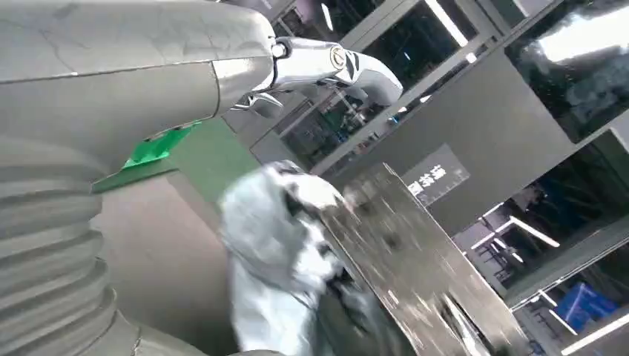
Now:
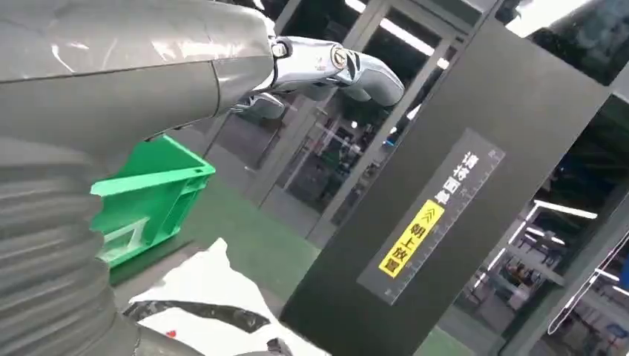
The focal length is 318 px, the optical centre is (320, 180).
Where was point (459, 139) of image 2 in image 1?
[435, 151]
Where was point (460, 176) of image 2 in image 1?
[425, 184]
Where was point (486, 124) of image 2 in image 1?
[462, 144]
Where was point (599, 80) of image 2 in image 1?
[572, 136]
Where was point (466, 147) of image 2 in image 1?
[438, 160]
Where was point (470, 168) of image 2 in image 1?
[436, 179]
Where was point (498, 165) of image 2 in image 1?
[460, 183]
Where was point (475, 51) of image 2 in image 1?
[475, 75]
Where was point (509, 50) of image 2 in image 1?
[505, 84]
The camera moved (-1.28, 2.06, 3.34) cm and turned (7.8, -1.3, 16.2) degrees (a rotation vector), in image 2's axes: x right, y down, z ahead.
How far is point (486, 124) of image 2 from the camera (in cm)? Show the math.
In image 1: (462, 144)
Lens distortion: small
With the camera's turn undone = (462, 144) rotated by (-7.8, 1.3, -16.2) degrees = (459, 148)
Parallax in x = 459 - 486 = -27 px
Pixels from centre = 459 - 320 = 139 px
Depth = (focal length · move right - pixels from centre · move ahead) / parallax = (318 · (-1.28) - 139 · 3.34) / (-27) = (-407.04 - 464.26) / (-27) = -871.3 / (-27) = 32.3 cm
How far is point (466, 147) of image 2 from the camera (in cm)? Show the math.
In image 1: (438, 160)
Lens distortion: small
With the camera's turn undone = (438, 160) rotated by (-7.8, 1.3, -16.2) degrees = (441, 170)
Parallax in x = 441 - 466 = -25 px
Pixels from centre = 441 - 320 = 121 px
Depth = (focal length · move right - pixels from centre · move ahead) / parallax = (318 · (-1.28) - 121 · 3.34) / (-25) = (-407.04 - 404.14) / (-25) = -811.18 / (-25) = 32.4 cm
